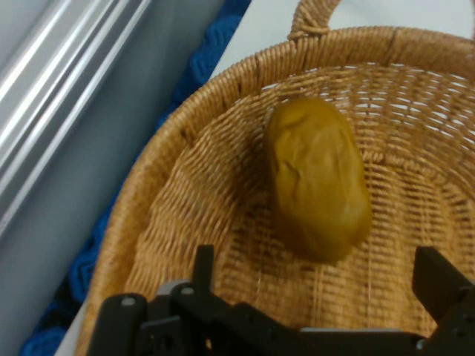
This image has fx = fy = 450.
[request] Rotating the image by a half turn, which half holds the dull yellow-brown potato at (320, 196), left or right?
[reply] left
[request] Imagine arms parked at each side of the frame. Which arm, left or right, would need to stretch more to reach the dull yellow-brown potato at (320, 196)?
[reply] left
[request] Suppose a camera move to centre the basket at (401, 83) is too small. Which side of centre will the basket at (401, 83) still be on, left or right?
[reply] right
